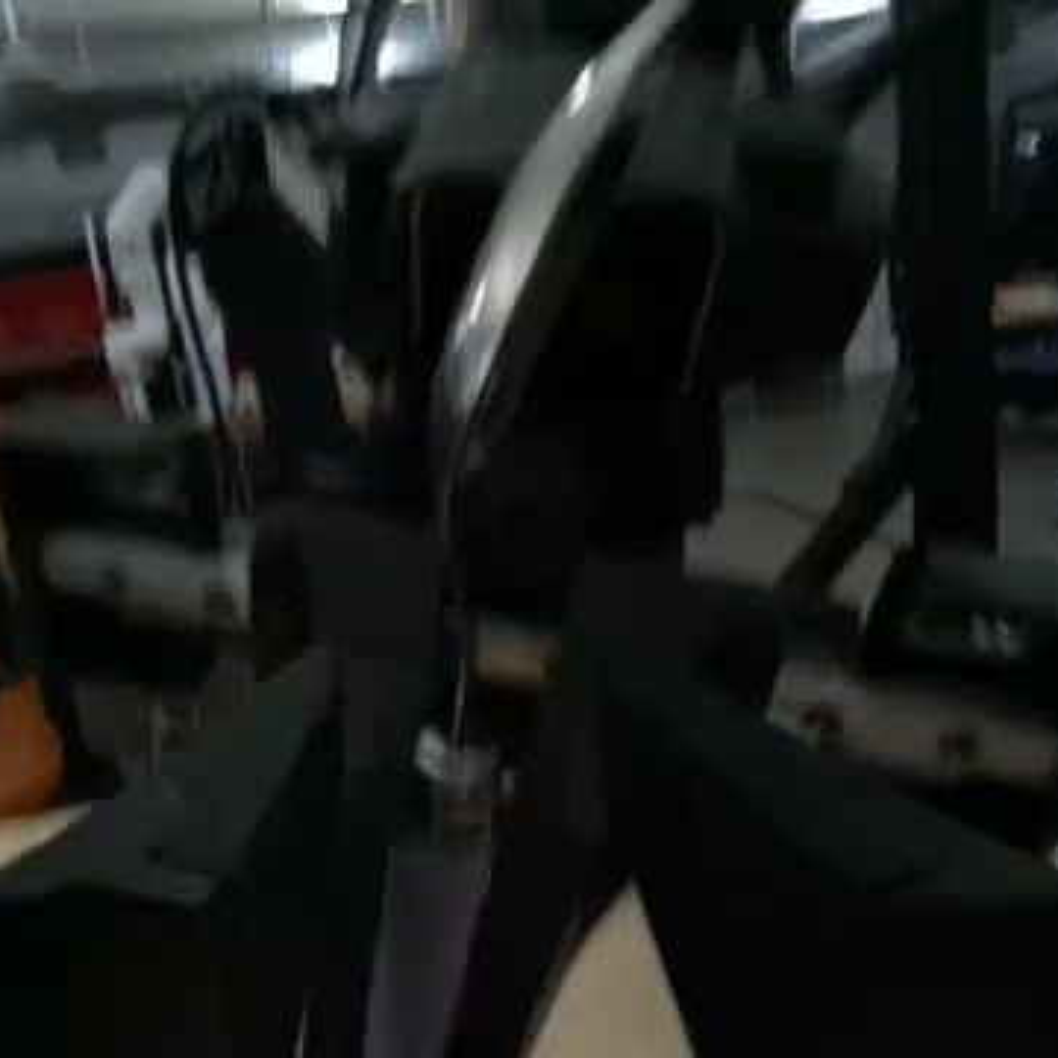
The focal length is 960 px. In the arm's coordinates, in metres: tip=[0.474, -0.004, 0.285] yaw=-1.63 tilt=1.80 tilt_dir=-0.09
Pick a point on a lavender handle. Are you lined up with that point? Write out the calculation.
Lavender handle: at (427, 897)
Spot straight below the gripper: (518, 899)
Offset right in the image ≈ -0.011 m
Offset up in the image ≈ 0.002 m
Image right, in the arm's axes = (cos(yaw), sin(yaw)) = (cos(-1.63), sin(-1.63)) = (-0.059, -0.998)
Image up, in the arm's axes = (-sin(yaw), cos(yaw)) = (0.998, -0.059)
Move = offset right · image right + offset up · image up = -0.011 · (-0.059, -0.998) + 0.002 · (0.998, -0.059) = (0.003, 0.011) m
New position = tip + move = (0.474, -0.004) + (0.003, 0.011) = (0.477, 0.007) m
Distance to move = √(0.003² + 0.011²) = 0.011 m
Lined up (within 0.02 m)? 0.011 < 0.02, so yes
